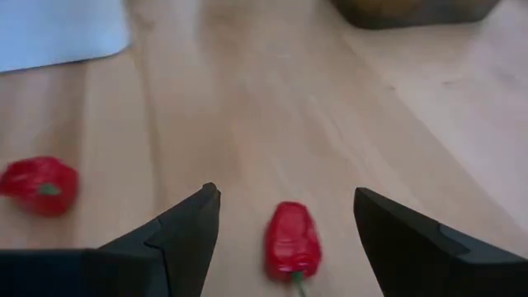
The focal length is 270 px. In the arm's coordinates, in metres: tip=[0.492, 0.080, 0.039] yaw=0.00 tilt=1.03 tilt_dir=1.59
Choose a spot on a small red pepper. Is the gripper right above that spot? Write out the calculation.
Small red pepper: at (294, 255)
Spot straight below the gripper: (289, 217)
Gap right in the picture ≈ 0.001 m
Gap up in the picture ≈ -0.017 m
Picture right, in the arm's axes = (cos(yaw), sin(yaw)) = (cos(0.00), sin(0.00)) = (1.000, 0.000)
Picture up, in the arm's axes = (-sin(yaw), cos(yaw)) = (0.000, 1.000)
Move = gap right × picture right + gap up × picture up = 0.001 × (1.000, 0.000) + (-0.017) × (0.000, 1.000) = (0.001, -0.017) m
Target = tip + move = (0.492, 0.080) + (0.001, -0.017) = (0.493, 0.063) m
Length of the move = √(0.001² + (-0.017)²) = 0.017 m
Lined up (within 0.02 m)? 0.017 < 0.02, so yes
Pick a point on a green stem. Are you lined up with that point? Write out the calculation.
Green stem: at (298, 275)
Spot straight below the gripper: (289, 217)
Gap right in the picture ≈ 0.003 m
Gap up in the picture ≈ -0.024 m
Picture right, in the arm's axes = (cos(yaw), sin(yaw)) = (cos(0.00), sin(0.00)) = (1.000, 0.000)
Picture up, in the arm's axes = (-sin(yaw), cos(yaw)) = (0.000, 1.000)
Move = gap right × picture right + gap up × picture up = 0.003 × (1.000, 0.000) + (-0.024) × (0.000, 1.000) = (0.003, -0.024) m
Target = tip + move = (0.492, 0.080) + (0.003, -0.024) = (0.495, 0.056) m
Length of the move = √(0.003² + (-0.024)²) = 0.024 m
Lined up (within 0.02 m)? 0.024 ≥ 0.02, so no
